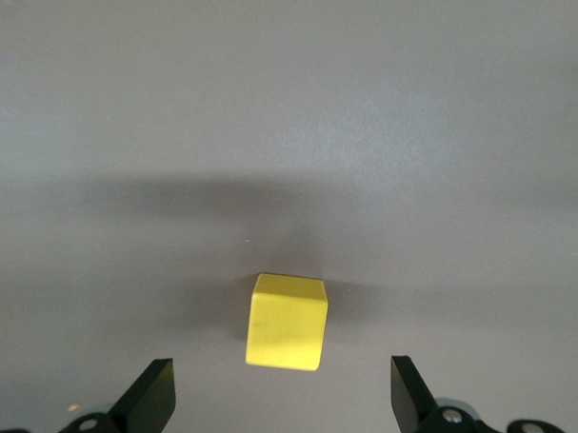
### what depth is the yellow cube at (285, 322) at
I'd say 0.238 m.

